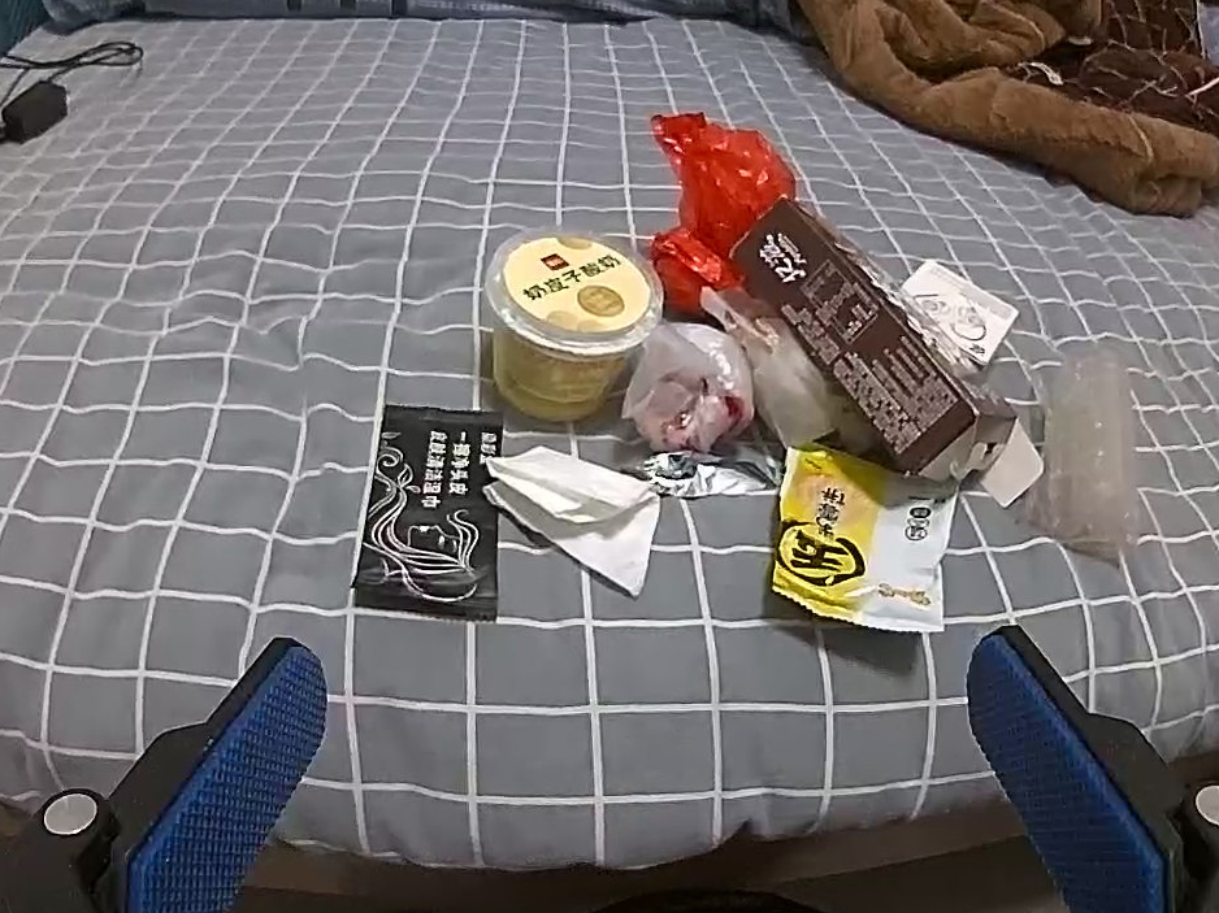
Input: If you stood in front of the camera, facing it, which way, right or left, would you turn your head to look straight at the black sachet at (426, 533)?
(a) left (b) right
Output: b
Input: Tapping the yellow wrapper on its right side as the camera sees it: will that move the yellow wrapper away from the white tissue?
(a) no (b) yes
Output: a
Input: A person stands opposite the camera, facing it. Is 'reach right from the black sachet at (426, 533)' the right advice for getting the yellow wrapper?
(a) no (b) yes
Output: a
